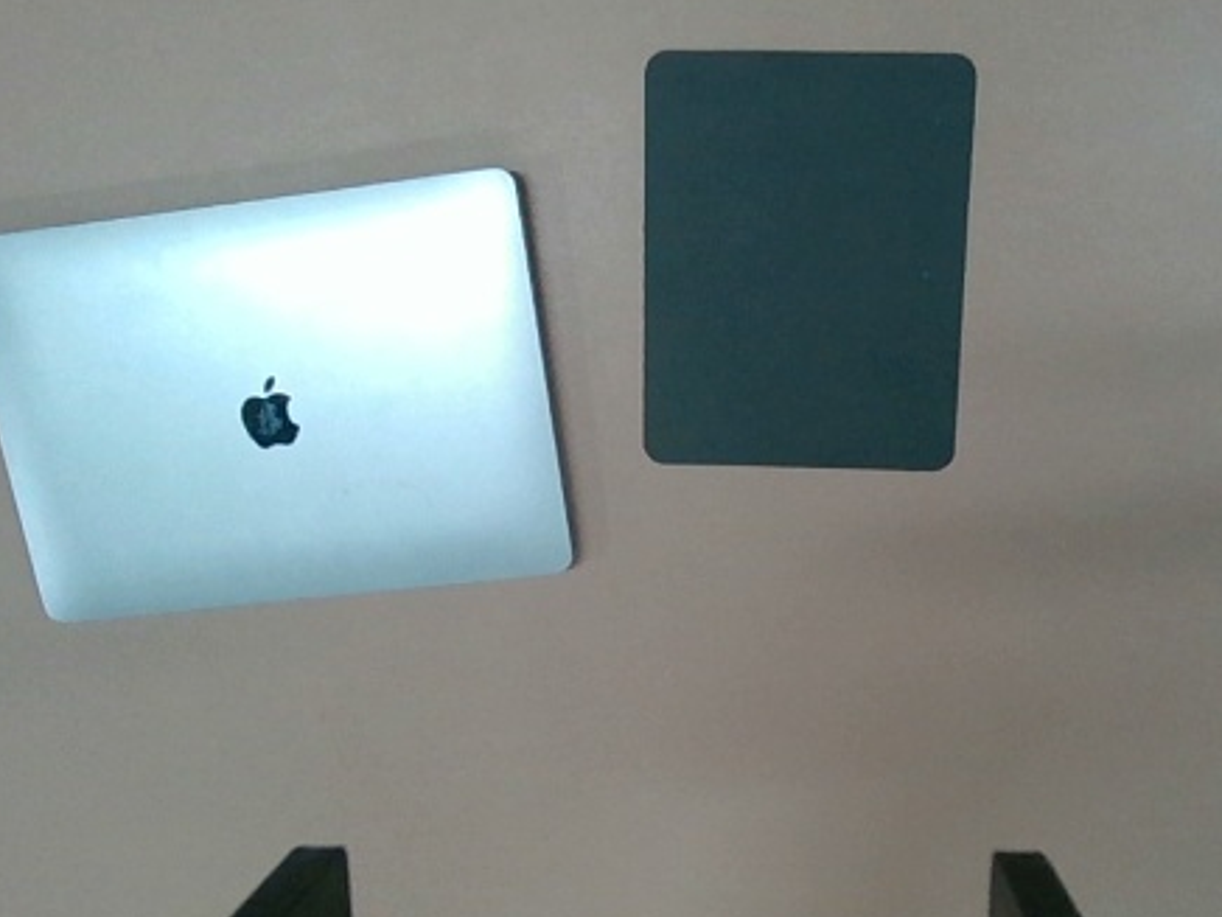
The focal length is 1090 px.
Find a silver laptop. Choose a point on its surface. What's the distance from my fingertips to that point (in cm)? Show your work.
Where the fingertips would meet: pixel (669, 908), depth ≈ 16.4 cm
Silver laptop: pixel (270, 399), depth ≈ 57.9 cm
Ahead = object depth − fingertip depth = 57.9 − 16.4 = 41.5 cm
Right of the fingertips ≈ -24.0 cm
Down from the fingertips ≈ -11.4 cm
Straight-line distance = √(ahead² + right² + down²) = √(41.5² + (-24.0)² + (-11.4)²) = 49.3 cm
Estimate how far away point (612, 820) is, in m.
0.630
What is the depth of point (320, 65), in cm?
54.9
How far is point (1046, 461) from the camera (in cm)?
57.5
